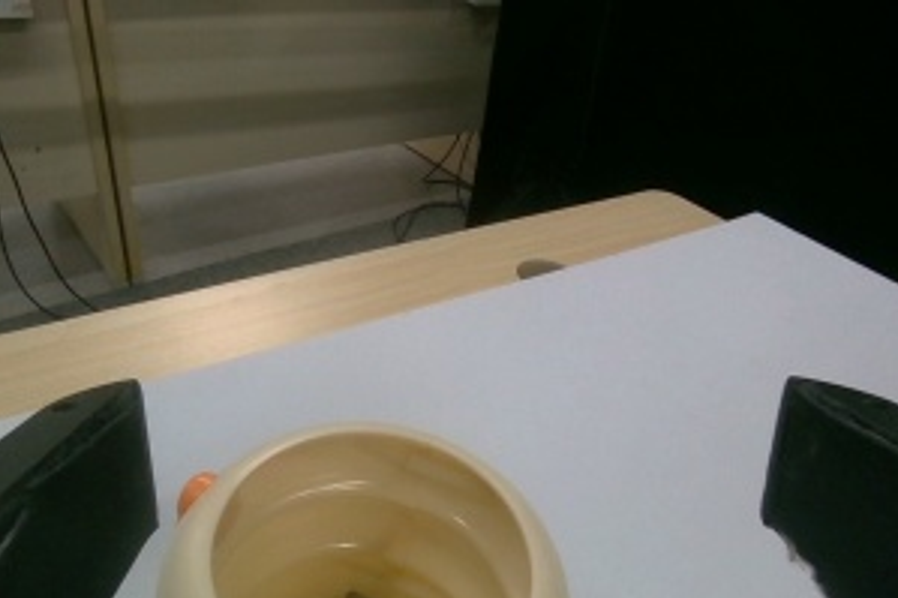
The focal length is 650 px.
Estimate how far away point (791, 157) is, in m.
1.056
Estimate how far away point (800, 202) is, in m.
1.059
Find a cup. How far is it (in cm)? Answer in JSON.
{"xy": [358, 509], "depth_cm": 20.3}
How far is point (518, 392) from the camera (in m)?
0.363
